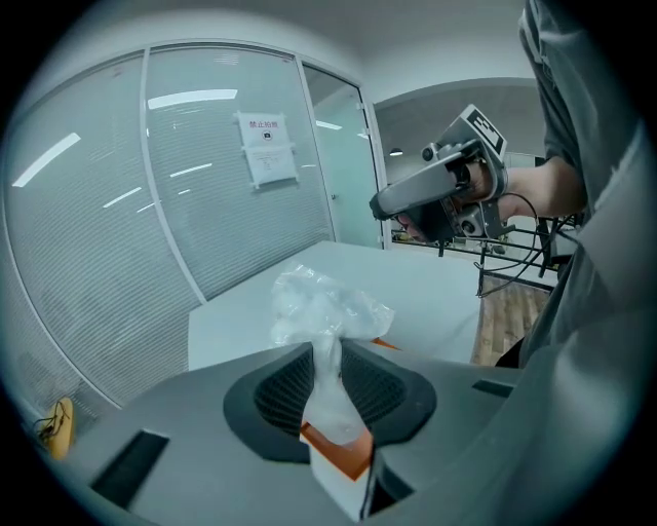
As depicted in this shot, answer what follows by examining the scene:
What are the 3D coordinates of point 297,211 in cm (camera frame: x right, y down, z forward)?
(-22.4, -36.5, 105.2)

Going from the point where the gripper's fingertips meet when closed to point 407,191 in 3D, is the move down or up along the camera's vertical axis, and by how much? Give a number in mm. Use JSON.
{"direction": "up", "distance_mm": 120}

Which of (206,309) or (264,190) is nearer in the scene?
(206,309)

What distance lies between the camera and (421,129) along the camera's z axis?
116.16 inches

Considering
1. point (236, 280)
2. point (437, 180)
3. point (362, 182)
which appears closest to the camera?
point (437, 180)

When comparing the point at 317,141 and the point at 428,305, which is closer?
the point at 428,305

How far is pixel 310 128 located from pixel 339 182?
27.62 inches

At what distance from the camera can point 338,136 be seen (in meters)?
1.304

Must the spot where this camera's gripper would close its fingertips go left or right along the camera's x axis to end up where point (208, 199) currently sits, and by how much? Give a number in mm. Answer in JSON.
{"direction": "left", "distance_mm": 637}

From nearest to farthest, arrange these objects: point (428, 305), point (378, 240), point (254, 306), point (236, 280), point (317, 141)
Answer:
point (428, 305) < point (254, 306) < point (236, 280) < point (317, 141) < point (378, 240)

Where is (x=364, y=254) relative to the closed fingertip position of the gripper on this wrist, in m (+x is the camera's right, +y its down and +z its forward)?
(0.191, -0.100, 0.733)

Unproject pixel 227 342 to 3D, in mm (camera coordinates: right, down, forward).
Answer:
(-352, 277, 446)

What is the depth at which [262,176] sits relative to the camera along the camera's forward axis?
2.711 ft

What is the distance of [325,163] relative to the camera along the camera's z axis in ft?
3.641

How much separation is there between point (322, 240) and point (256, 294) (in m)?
0.734

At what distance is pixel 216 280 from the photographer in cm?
76.3

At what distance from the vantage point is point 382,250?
0.837m

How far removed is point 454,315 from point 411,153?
488.6 centimetres

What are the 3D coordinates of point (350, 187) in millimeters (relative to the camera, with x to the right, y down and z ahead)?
(253, -883, 1702)

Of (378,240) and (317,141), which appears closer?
(317,141)

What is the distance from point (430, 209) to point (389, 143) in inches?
196.54

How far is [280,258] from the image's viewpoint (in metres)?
1.034

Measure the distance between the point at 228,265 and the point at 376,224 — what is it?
1823 mm

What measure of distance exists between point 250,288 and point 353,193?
1.565 meters

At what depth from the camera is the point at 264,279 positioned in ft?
2.659

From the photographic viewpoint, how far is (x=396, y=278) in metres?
0.585

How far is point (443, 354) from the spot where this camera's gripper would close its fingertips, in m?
0.350
